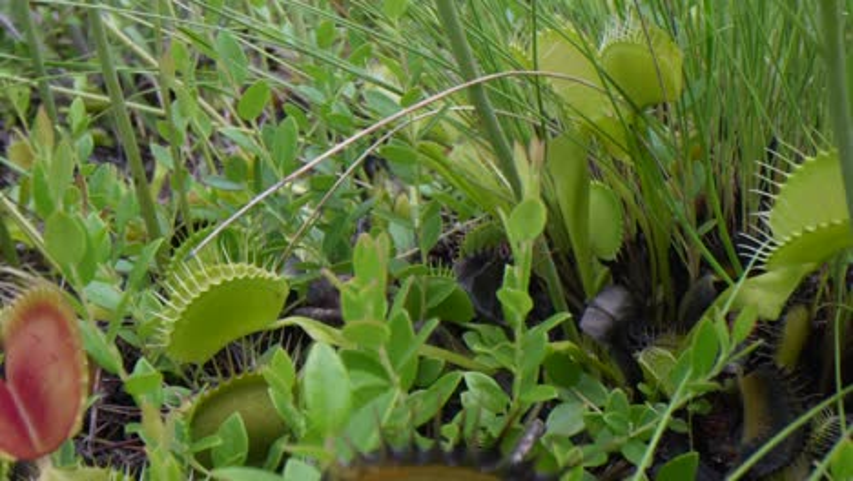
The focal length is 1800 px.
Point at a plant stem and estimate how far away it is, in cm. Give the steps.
Pixel: (124, 128)
Opposite edges: (92, 8), (155, 237)
Size in the image = √((155 - 92)² + (237 - 8)²) = 238 px
Actual size ≈ 5.4 cm
Depth = focal length × actual size / size in the image = 1800 × 5.4 / 238 = 40.8 cm
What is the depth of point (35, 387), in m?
0.307
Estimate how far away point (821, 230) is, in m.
0.320
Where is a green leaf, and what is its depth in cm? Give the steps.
Pixel: (573, 199)
Opposite edges: (565, 133), (587, 294)
Size in the image = √((587 - 565)² + (294 - 133)²) = 162 px
Actual size ≈ 3.2 cm
Depth = focal length × actual size / size in the image = 1800 × 3.2 / 162 = 35.6 cm
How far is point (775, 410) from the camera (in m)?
0.333
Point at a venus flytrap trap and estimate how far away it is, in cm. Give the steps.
Pixel: (217, 308)
Opposite edges: (159, 334), (281, 277)
Size in the image = √((281 - 159)² + (334 - 277)²) = 135 px
Actual size ≈ 2.6 cm
Depth = focal length × actual size / size in the image = 1800 × 2.6 / 135 = 34.7 cm
